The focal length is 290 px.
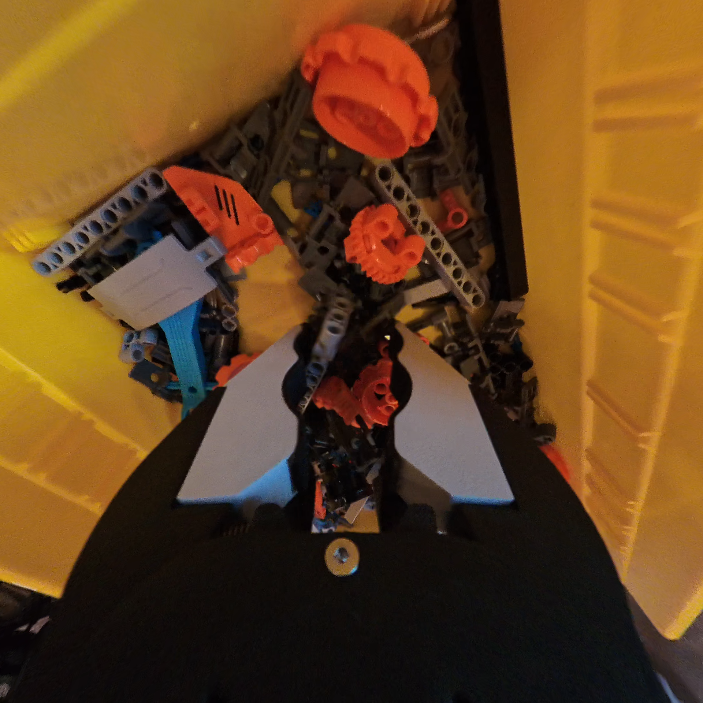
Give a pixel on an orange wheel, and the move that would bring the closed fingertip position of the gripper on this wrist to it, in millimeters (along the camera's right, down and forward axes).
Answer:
(369, 91), offset (5, -50, -80)

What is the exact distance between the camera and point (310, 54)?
75 mm

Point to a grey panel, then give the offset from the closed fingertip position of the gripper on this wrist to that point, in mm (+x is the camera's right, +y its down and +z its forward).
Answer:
[152,281], offset (-77, -13, -38)

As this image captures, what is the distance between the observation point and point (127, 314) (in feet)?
0.419

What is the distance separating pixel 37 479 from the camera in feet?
0.346

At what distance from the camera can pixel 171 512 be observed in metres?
0.061

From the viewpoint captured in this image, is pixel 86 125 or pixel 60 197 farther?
pixel 60 197

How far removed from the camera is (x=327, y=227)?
0.376ft

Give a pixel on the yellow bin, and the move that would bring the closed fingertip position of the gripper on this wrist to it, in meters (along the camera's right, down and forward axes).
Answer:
(627,266), offset (0.071, -0.008, -0.077)

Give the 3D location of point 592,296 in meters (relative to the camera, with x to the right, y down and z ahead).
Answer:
(0.076, -0.017, 0.093)

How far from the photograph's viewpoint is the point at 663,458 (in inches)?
3.69

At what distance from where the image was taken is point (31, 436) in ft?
0.351

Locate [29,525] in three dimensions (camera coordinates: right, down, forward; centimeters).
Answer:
(-11.0, 6.0, 10.1)

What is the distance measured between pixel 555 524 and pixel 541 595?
0.056 feet

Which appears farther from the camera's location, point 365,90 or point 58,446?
point 58,446

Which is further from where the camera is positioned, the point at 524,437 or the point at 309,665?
the point at 524,437

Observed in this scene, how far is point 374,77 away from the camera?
0.072 meters

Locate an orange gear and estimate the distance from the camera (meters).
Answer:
(374, 395), 0.128 meters

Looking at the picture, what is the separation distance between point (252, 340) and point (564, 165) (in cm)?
14.4

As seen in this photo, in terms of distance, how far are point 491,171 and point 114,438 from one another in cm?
18.6

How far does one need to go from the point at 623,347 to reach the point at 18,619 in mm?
3702
